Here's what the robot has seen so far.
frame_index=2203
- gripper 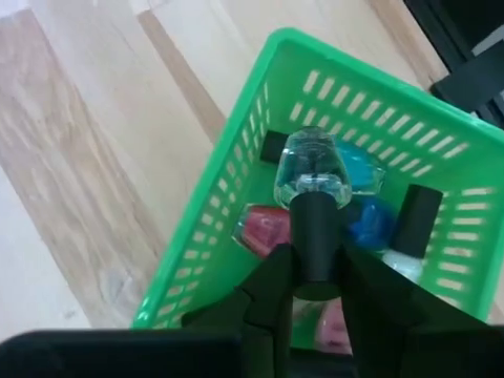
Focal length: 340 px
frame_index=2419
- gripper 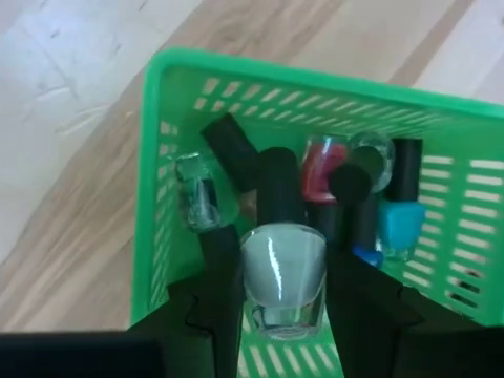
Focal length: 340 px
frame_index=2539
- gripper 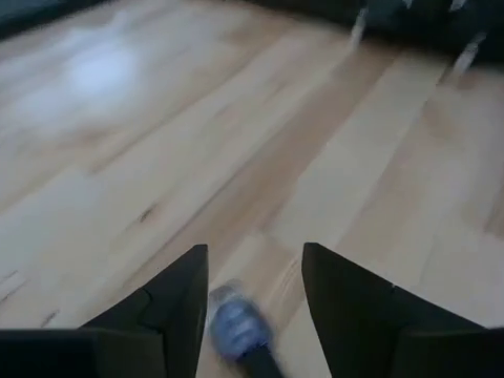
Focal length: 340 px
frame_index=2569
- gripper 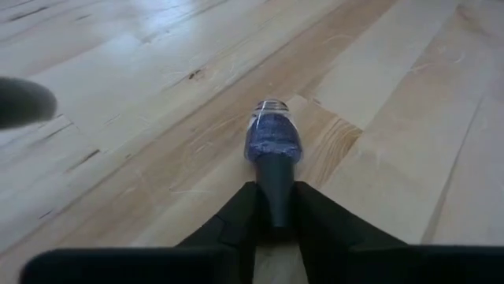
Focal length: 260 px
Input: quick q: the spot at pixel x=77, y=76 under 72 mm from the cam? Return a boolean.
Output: False
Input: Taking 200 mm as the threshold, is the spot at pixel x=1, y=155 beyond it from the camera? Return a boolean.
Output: False
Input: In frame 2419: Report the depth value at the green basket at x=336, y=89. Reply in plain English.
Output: The green basket at x=336, y=89 sits 108 mm from the camera.
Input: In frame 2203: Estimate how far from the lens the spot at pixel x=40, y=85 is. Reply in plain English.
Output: The distance between the lens and the spot at pixel x=40, y=85 is 179 mm.
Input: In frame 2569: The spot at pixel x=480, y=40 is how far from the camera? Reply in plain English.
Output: The spot at pixel x=480, y=40 lies at roughly 144 mm from the camera.
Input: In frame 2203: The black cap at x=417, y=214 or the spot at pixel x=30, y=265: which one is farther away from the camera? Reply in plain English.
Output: When the black cap at x=417, y=214 and the spot at pixel x=30, y=265 are compared by camera distance, the farther is the spot at pixel x=30, y=265.
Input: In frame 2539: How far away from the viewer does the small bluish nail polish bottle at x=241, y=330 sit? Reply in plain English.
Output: The range from the camera to the small bluish nail polish bottle at x=241, y=330 is 147 mm.
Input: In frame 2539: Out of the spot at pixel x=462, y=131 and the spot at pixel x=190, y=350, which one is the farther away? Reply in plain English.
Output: In terms of distance to the camera, between the spot at pixel x=462, y=131 and the spot at pixel x=190, y=350 the larger belongs to the spot at pixel x=462, y=131.
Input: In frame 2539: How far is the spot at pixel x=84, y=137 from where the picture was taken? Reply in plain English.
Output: Along the camera's viewing axis, the spot at pixel x=84, y=137 is 251 mm out.
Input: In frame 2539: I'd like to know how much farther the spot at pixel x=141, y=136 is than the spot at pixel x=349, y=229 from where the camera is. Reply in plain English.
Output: Along the optical axis, the spot at pixel x=141, y=136 is offset behind the spot at pixel x=349, y=229 by 50 mm.
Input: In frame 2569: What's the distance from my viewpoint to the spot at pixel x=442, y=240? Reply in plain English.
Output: The z-distance from the camera to the spot at pixel x=442, y=240 is 85 mm.
